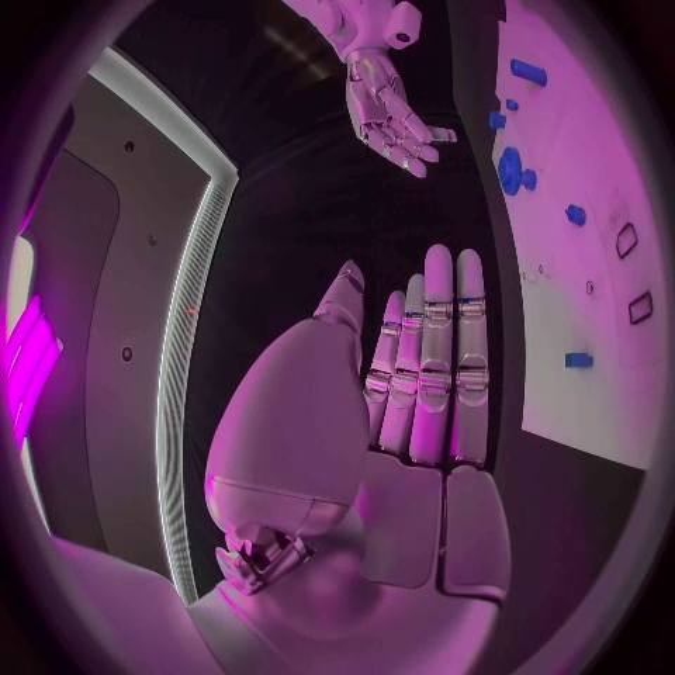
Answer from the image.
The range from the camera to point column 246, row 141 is 953 mm.
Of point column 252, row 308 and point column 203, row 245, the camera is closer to point column 252, row 308.
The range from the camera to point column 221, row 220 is 1146 mm.
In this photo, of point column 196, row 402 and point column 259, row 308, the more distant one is point column 196, row 402.
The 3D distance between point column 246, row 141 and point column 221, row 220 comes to 494 mm.
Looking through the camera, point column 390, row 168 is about 655 mm away.
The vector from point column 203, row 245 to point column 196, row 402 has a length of 869 mm.
